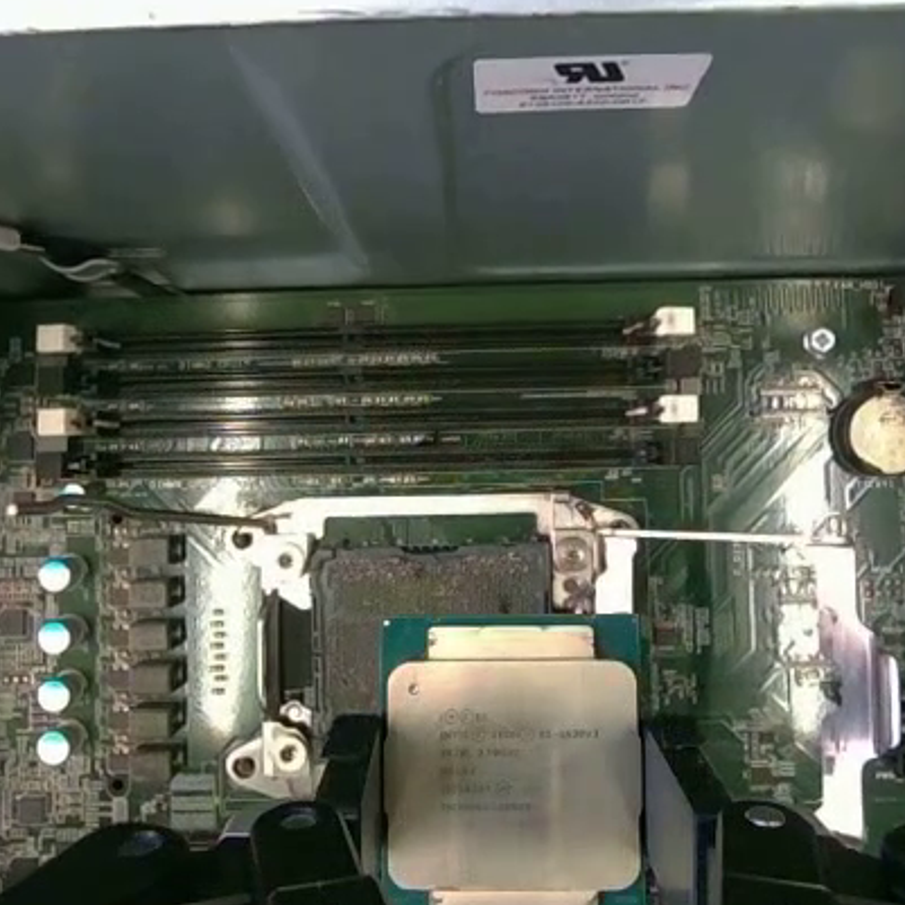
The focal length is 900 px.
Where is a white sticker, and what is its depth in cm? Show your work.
Pixel: (578, 82)
Opposite edges: (474, 86), (700, 78)
Size in pixels = √((700 − 474)² + (86 − 78)²) = 226 px
Actual size ≈ 3.0 cm
Depth = focal length × actual size / size in pixels = 900 × 3.0 / 226 = 11.9 cm
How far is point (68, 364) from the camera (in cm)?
21.6
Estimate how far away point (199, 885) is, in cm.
10.5
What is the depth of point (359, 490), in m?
0.224
